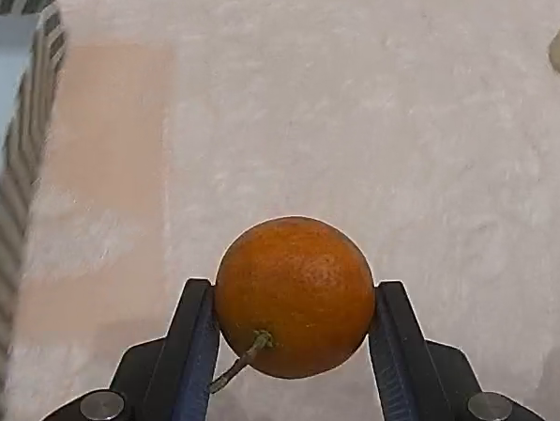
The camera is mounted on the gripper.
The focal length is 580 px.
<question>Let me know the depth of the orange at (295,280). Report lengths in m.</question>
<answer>0.105m</answer>
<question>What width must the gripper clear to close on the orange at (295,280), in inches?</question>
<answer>1.2in</answer>
